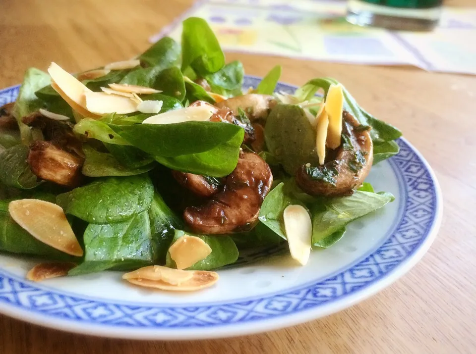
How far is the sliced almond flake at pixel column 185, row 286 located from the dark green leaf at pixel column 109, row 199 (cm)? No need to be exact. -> 3
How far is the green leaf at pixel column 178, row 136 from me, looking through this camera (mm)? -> 161
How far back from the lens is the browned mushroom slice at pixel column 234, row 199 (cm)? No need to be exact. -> 18
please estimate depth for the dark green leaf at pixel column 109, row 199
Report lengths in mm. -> 161
